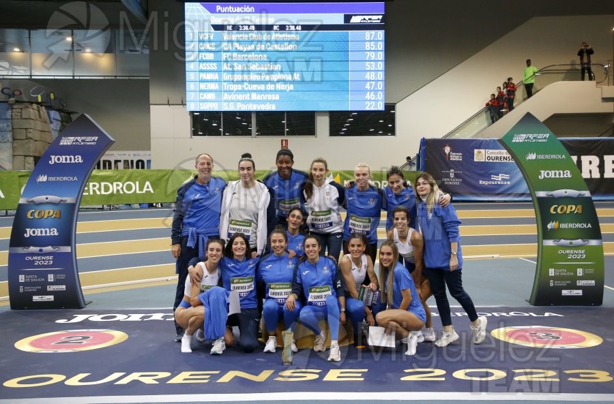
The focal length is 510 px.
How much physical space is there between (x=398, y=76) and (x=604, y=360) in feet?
59.2

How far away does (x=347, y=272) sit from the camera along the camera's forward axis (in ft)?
16.7

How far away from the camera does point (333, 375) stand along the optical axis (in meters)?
4.16

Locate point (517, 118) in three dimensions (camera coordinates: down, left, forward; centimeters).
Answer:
(-306, -774, 1872)

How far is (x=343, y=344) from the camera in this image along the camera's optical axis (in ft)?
16.4

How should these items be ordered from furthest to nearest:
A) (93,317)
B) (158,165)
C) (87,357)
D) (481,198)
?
(158,165) → (481,198) → (93,317) → (87,357)

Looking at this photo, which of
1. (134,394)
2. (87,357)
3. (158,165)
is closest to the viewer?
(134,394)

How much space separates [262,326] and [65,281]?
3.09 meters

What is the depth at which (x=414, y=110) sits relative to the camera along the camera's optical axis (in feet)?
68.9

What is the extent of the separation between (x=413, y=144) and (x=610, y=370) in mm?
17238

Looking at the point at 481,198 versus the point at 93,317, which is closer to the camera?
the point at 93,317

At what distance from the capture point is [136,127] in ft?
74.8

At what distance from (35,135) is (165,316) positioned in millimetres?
16563

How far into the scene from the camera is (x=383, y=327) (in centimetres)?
478

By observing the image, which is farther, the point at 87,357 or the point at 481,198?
the point at 481,198

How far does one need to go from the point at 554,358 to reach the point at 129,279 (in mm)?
6791

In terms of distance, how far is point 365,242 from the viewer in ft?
17.6

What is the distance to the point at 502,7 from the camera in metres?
21.0

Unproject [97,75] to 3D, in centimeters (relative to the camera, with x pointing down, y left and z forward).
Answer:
(-560, 930, 2258)

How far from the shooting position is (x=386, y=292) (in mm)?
4996

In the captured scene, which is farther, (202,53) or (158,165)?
(158,165)

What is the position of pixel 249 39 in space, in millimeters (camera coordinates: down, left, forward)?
(-5139, 1817, 16047)

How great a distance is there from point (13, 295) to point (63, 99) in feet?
60.3
